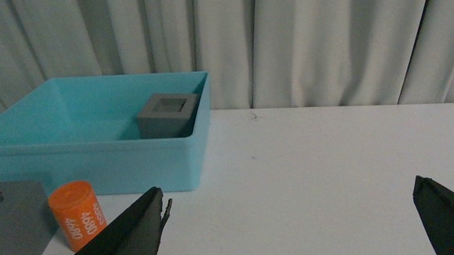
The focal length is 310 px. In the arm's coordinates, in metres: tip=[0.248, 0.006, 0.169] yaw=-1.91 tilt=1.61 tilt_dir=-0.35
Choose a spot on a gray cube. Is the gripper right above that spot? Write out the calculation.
Gray cube: pixel (28, 224)
Where the gripper would land: below the image
Gap right in the image ≈ -0.276 m
Gap up in the image ≈ 0.187 m
Image right, in the arm's axes = (cos(yaw), sin(yaw)) = (cos(-1.91), sin(-1.91)) = (-0.333, -0.943)
Image up, in the arm's axes = (-sin(yaw), cos(yaw)) = (0.943, -0.333)
Move = gap right × image right + gap up × image up = -0.276 × (-0.333, -0.943) + 0.187 × (0.943, -0.333) = (0.268, 0.198) m
New position = tip + move = (0.248, 0.006) + (0.268, 0.198) = (0.516, 0.204) m
Distance to move = √(0.268² + 0.198²) = 0.333 m
Lined up (within 0.02 m)? 0.333 ≥ 0.02, so no
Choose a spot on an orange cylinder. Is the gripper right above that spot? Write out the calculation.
Orange cylinder: pixel (73, 203)
Where the gripper would land: below the image
Gap right in the image ≈ -0.214 m
Gap up in the image ≈ 0.188 m
Image right, in the arm's axes = (cos(yaw), sin(yaw)) = (cos(-1.91), sin(-1.91)) = (-0.333, -0.943)
Image up, in the arm's axes = (-sin(yaw), cos(yaw)) = (0.943, -0.333)
Move = gap right × image right + gap up × image up = -0.214 × (-0.333, -0.943) + 0.188 × (0.943, -0.333) = (0.249, 0.139) m
New position = tip + move = (0.248, 0.006) + (0.249, 0.139) = (0.497, 0.145) m
Distance to move = √(0.249² + 0.139²) = 0.285 m
Lined up (within 0.02 m)? 0.285 ≥ 0.02, so no
